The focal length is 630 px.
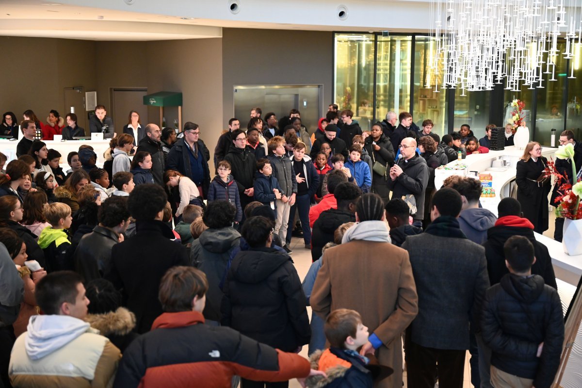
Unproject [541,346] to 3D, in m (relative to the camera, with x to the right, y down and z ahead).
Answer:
(1.49, 0.91, 3.73)

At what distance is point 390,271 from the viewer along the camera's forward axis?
12.2 feet

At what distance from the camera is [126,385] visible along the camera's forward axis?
2828mm

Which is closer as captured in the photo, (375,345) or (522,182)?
(375,345)

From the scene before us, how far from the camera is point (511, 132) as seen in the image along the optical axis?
13.1 meters

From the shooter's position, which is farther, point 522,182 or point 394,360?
point 522,182

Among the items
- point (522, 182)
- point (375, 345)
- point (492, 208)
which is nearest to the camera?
point (375, 345)

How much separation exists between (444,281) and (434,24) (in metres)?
11.5

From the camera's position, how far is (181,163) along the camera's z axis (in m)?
8.64

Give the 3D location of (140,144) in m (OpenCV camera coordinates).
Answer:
(-2.09, -0.69, 8.73)

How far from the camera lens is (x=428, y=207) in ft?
31.2

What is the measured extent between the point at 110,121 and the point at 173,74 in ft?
12.1

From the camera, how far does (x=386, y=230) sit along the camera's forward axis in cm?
382

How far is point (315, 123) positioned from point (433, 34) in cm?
381

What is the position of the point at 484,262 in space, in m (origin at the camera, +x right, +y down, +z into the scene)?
(1.19, 0.42, 3.86)

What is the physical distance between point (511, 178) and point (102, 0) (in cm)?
690

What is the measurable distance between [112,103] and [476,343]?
1470 centimetres

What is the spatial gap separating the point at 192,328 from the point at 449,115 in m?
15.9

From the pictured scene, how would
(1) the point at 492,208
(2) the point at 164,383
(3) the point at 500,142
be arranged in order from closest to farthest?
(2) the point at 164,383 → (1) the point at 492,208 → (3) the point at 500,142

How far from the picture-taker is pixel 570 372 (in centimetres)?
424

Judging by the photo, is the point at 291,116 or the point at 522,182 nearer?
the point at 522,182

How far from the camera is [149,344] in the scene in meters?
2.86

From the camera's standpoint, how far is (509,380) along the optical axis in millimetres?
3885
